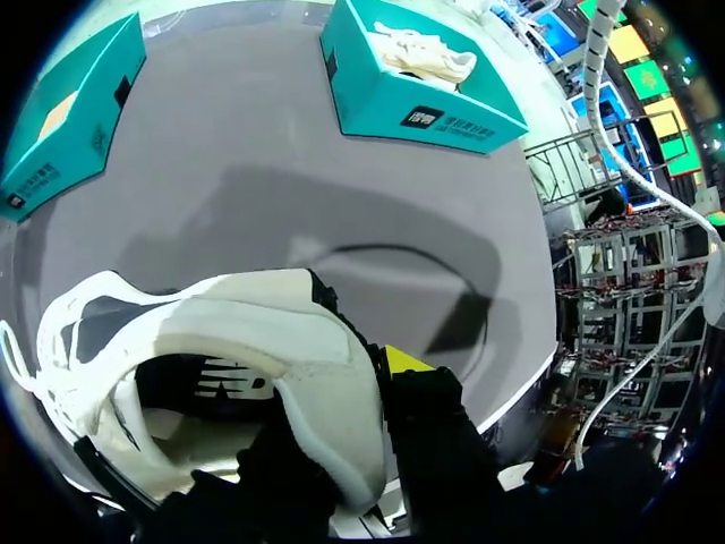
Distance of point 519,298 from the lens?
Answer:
0.487 m from the camera.
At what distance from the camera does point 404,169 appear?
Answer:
That's 0.378 m.
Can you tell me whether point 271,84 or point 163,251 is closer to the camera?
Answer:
Point 163,251 is nearer the lens.
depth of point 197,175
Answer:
Depth: 0.244 m.
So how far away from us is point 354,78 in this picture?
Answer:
0.270 m.
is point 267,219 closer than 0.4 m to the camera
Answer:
yes
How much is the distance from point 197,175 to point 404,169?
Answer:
That's roughly 0.318 m.
